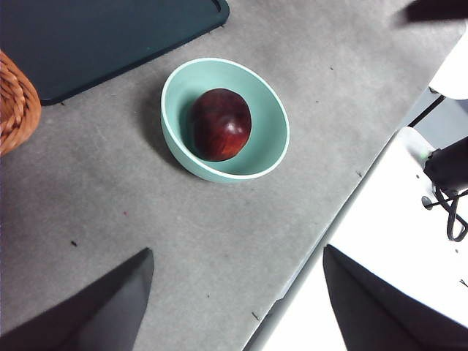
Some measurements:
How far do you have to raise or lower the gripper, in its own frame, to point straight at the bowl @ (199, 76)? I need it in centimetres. It's 4.9 centimetres up.
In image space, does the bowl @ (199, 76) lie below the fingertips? No.
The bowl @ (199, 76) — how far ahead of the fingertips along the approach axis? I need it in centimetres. Approximately 22.4 centimetres.
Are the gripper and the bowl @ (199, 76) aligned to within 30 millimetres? no
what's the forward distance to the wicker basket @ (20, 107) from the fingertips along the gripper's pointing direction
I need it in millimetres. Roughly 106 millimetres ahead of the tips.
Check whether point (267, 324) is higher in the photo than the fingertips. No.
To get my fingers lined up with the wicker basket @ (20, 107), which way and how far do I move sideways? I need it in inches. Roughly 5.5 inches left.
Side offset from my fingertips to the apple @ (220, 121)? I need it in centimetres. My estimate is 1.7 centimetres left.
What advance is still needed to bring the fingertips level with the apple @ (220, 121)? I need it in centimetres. Roughly 17.3 centimetres.
